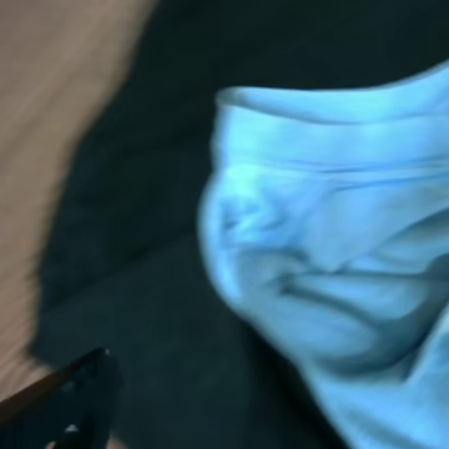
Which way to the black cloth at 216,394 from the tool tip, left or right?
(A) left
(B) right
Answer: A
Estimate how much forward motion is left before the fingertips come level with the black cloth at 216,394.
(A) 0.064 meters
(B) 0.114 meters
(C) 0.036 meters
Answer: A
